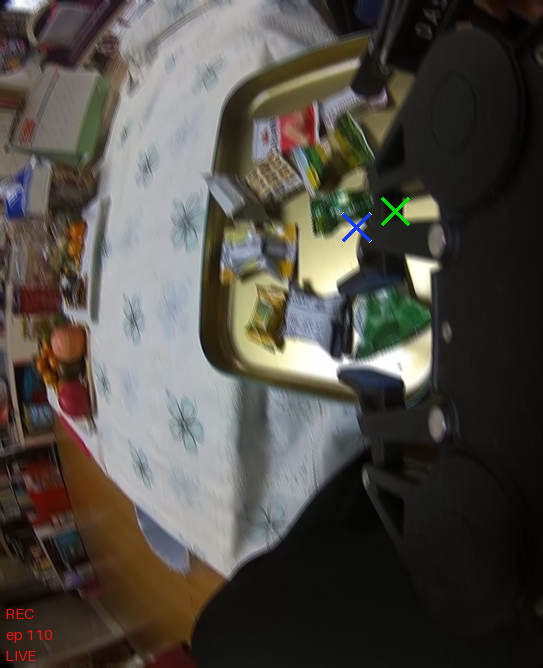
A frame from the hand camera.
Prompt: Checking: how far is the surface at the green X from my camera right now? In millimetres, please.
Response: 93

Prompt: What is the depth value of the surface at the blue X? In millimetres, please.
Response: 228

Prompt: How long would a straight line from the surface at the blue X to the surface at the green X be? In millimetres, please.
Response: 143

